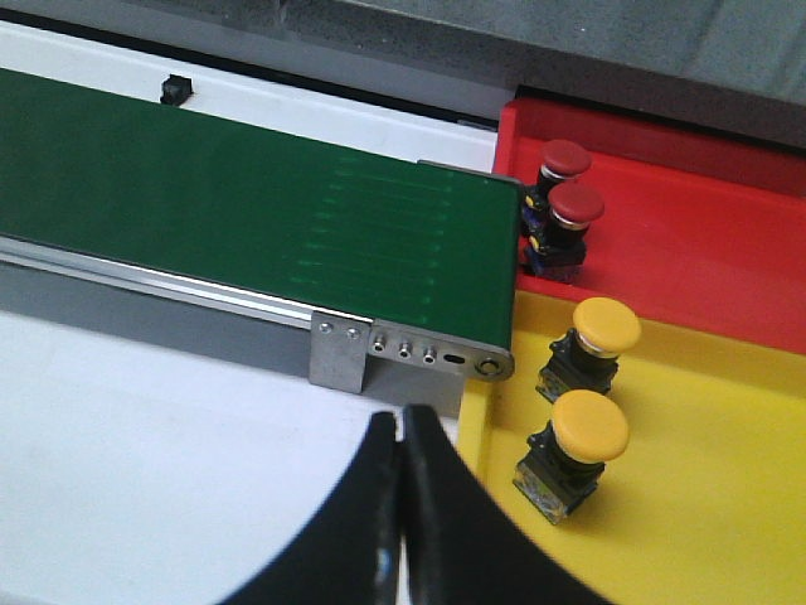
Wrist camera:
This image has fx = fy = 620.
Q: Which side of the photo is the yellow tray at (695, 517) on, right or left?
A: Right
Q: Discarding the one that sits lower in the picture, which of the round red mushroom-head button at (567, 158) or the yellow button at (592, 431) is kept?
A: The round red mushroom-head button
